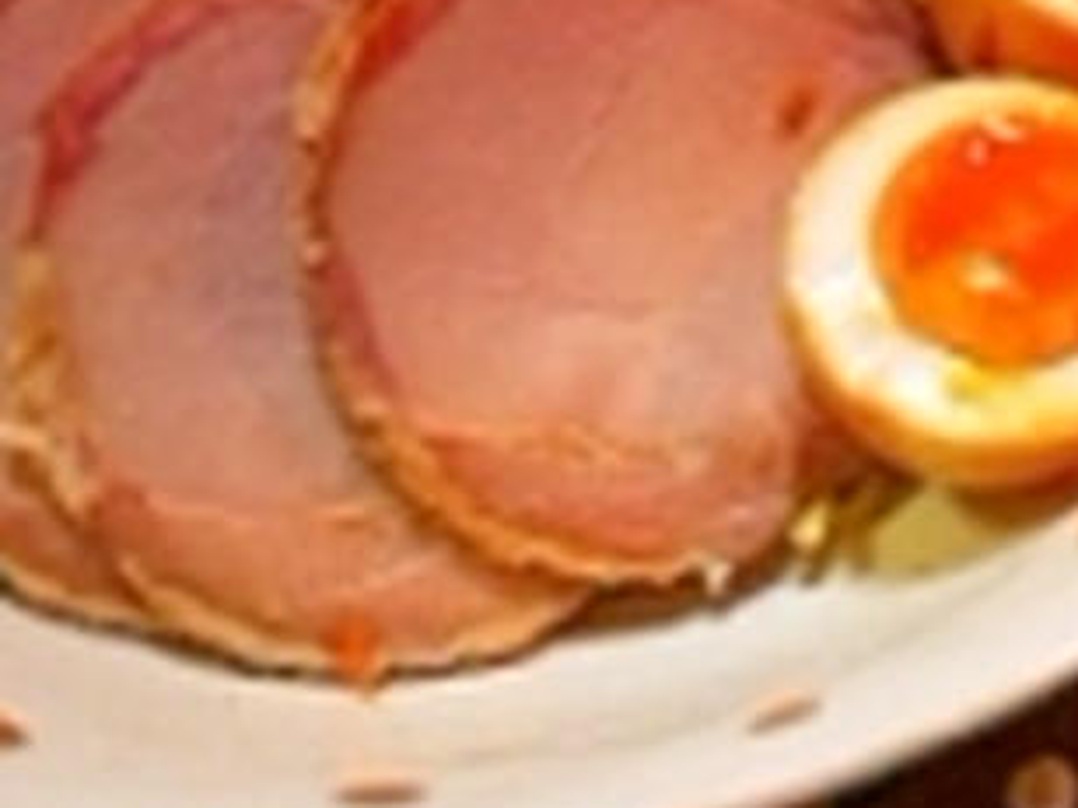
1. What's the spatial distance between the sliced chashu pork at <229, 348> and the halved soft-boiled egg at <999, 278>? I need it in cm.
~8.2 centimetres
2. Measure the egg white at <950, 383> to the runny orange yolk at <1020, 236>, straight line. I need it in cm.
~2.1 centimetres
